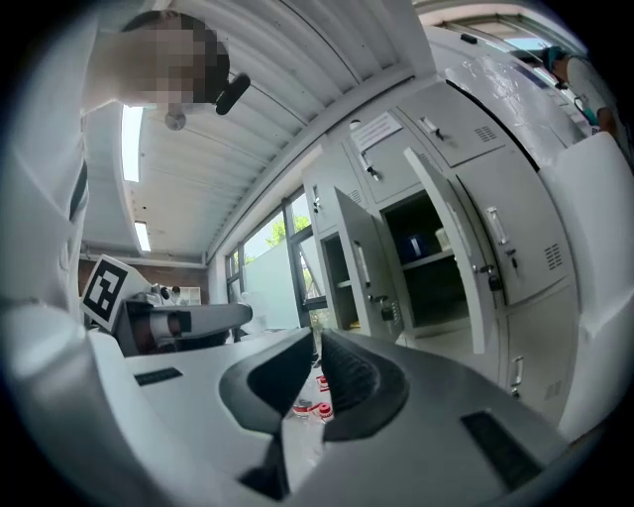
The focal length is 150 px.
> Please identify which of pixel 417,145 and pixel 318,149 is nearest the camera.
Pixel 417,145
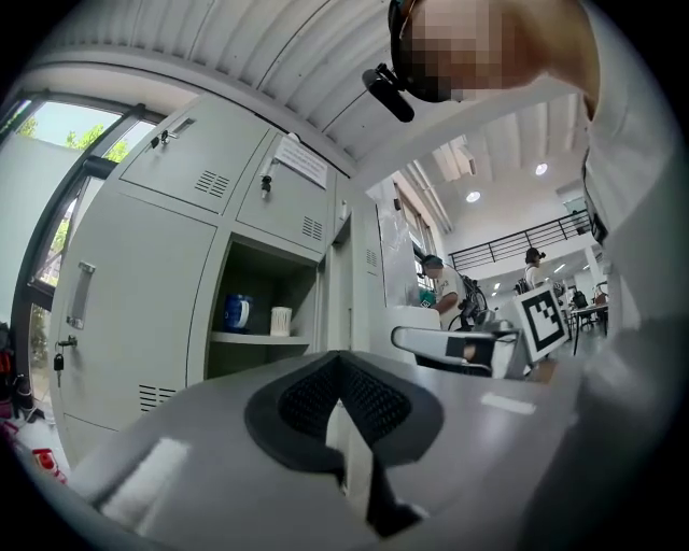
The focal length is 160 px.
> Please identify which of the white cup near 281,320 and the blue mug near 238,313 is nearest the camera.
The blue mug
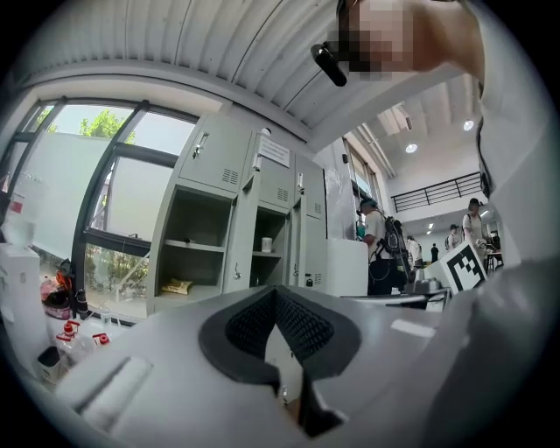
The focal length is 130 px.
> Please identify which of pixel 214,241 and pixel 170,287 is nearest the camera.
Pixel 170,287
